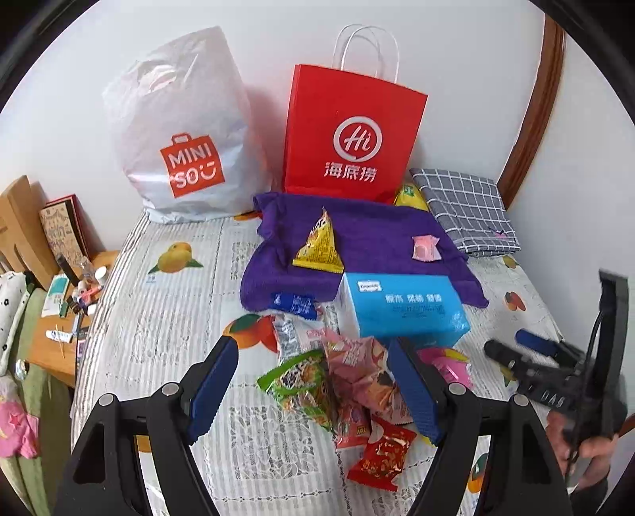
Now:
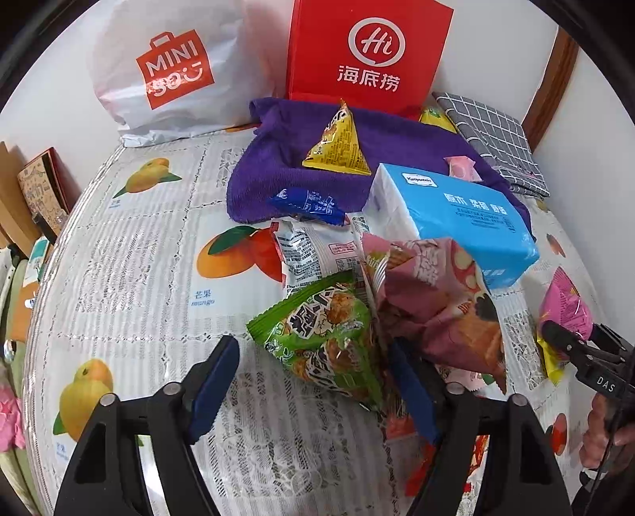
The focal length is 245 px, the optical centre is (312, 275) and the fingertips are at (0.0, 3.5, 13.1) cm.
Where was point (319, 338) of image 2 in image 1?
[297, 389]
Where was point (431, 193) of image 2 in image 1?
[375, 297]
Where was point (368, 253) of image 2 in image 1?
[328, 340]
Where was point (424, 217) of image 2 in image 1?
[365, 318]
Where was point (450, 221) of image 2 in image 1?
[384, 318]
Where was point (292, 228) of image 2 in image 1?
[284, 318]
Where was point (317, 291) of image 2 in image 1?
[297, 362]
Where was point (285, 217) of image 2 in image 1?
[279, 311]
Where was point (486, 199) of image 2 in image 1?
[425, 289]
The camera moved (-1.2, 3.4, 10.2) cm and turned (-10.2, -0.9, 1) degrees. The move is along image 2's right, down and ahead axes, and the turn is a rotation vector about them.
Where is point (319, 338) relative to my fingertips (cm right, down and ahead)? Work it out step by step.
Same point in image 1: (297, 389)
Lens distortion: small
Corrected for the turn = (297, 389) rotated by (10.2, 0.9, -1) degrees = (303, 340)
Disparity in x = 303 - 319 = -16 px
Pixels from centre = 303 - 312 = -9 px
Depth = (focal length * move right - pixels from centre * move ahead) / disparity = (245 * (-1.2) - (-9) * 10.2) / (-16) = (-294 - (-91.8)) / (-16) = -202.2 / (-16) = 12.6 cm
Right of the camera = (x - centre x) * depth / focal length = (319 - 312) * 12.6 / 245 = 0.4 cm
Down from the camera = (y - centre y) * depth / focal length = (338 - 275) * 12.6 / 245 = 3.2 cm
From the fingertips = (right, down, depth) - fingertips = (0.4, 3.2, 12.6) - (0.0, 3.5, 13.1) = (0.4, -0.3, -0.5) cm
Between the fingers? yes
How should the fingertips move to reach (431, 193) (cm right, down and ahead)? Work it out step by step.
Same point in image 1: (375, 297)
Lens distortion: too large to triangulate
Depth by eye ~ 14.9 cm
Right of the camera ~ 8.3 cm
Down from the camera ~ -5.8 cm
From the fingertips = (right, down, depth) - fingertips = (8.3, -5.8, 14.9) - (0.0, 3.5, 13.1) = (8.3, -9.3, 1.8) cm
Between the fingers? no
